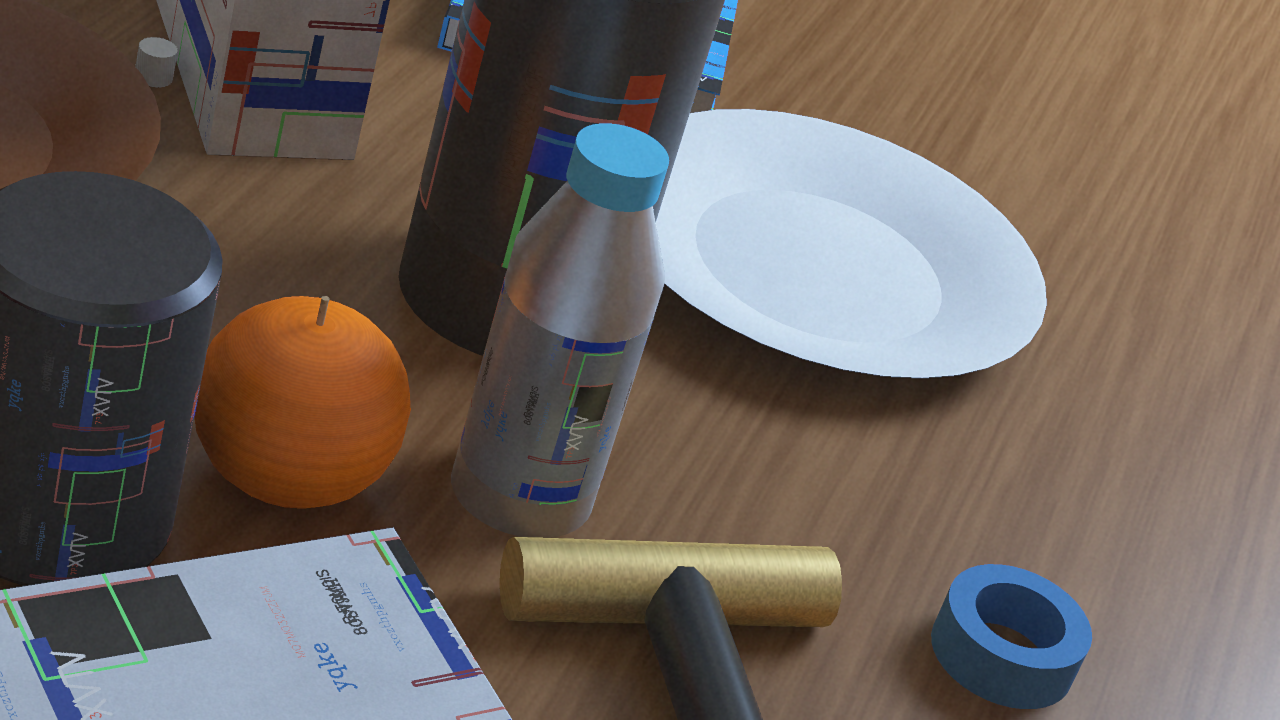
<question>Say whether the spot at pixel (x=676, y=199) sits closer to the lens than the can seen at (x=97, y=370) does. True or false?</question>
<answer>False</answer>
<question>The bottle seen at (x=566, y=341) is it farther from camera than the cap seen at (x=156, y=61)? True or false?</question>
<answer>False</answer>
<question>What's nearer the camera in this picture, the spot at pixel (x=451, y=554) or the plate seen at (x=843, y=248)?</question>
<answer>spot at pixel (x=451, y=554)</answer>
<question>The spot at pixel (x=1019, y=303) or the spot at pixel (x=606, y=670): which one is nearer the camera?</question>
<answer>spot at pixel (x=606, y=670)</answer>
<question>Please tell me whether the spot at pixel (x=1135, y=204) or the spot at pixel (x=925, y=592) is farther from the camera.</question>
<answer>spot at pixel (x=1135, y=204)</answer>
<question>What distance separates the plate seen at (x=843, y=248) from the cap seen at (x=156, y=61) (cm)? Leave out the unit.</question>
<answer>28.8</answer>
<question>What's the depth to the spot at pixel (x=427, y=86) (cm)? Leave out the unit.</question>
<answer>105.7</answer>
